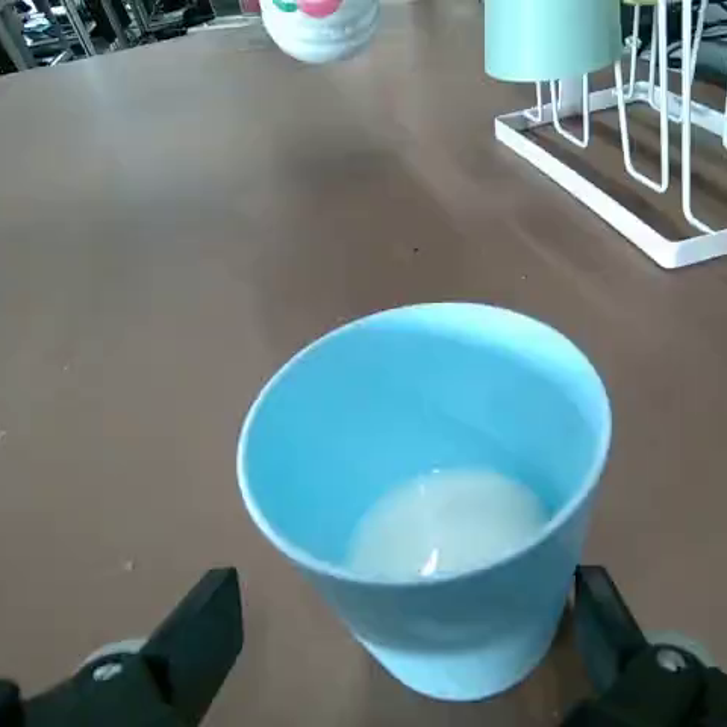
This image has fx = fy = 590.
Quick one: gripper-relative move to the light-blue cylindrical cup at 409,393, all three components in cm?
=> left by 0.1 cm, up by 4.6 cm and forward by 1.1 cm
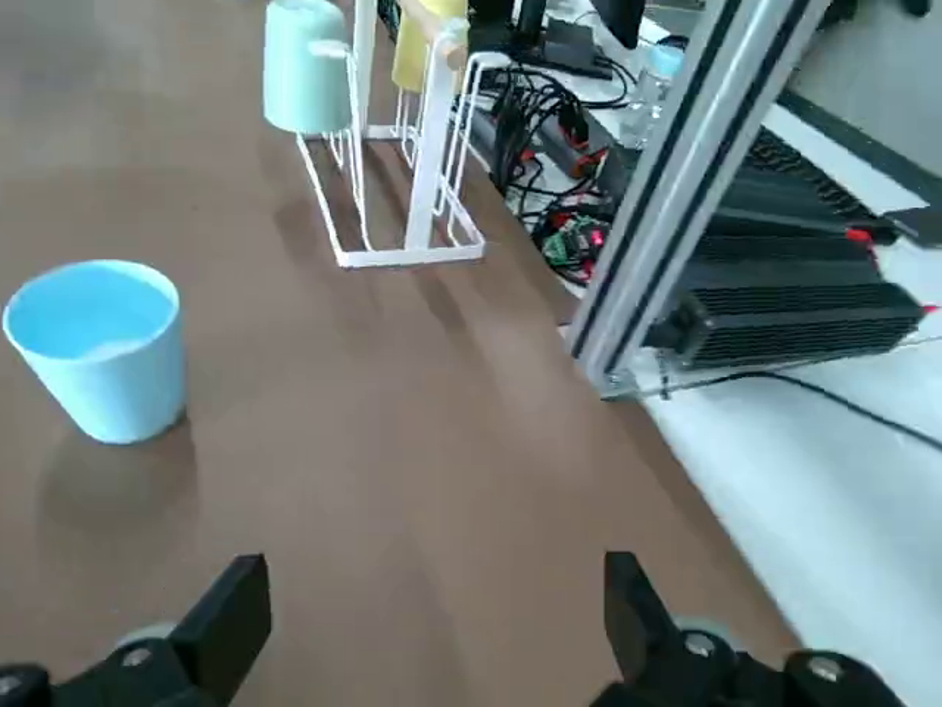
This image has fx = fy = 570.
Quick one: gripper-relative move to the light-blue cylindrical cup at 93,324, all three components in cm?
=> left by 21.0 cm, up by 5.3 cm and forward by 17.5 cm
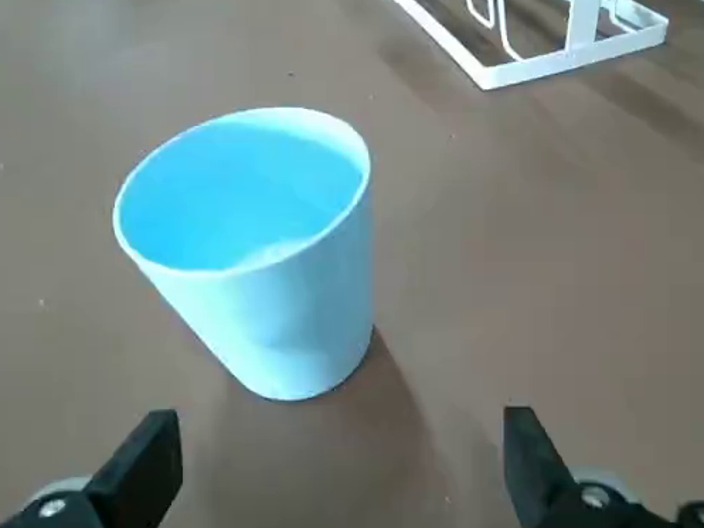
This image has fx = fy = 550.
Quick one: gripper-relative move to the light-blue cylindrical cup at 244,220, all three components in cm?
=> left by 4.3 cm, up by 4.7 cm and forward by 6.4 cm
